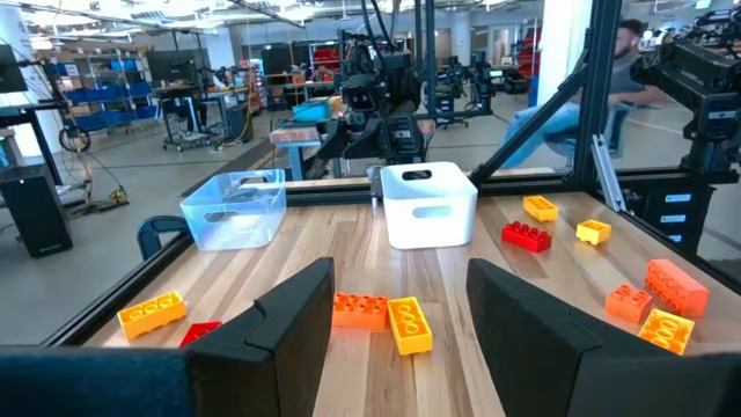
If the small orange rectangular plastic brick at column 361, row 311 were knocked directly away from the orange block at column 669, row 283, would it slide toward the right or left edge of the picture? Left.
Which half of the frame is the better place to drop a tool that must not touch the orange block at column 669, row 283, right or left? Left.
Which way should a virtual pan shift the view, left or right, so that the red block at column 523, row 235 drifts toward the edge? Left.
